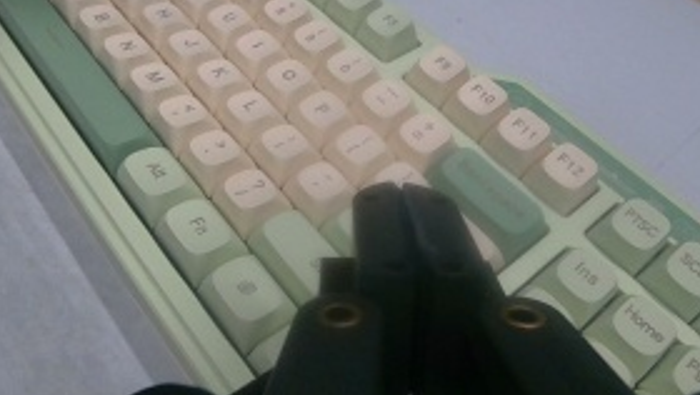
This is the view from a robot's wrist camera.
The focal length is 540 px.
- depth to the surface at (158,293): 14.3 centimetres
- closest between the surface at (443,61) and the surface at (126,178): The surface at (126,178)
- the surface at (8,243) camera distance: 16.6 centimetres
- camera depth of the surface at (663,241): 15.7 centimetres
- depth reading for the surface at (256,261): 14.4 centimetres
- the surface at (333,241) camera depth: 15.2 centimetres
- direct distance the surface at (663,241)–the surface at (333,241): 9.6 centimetres
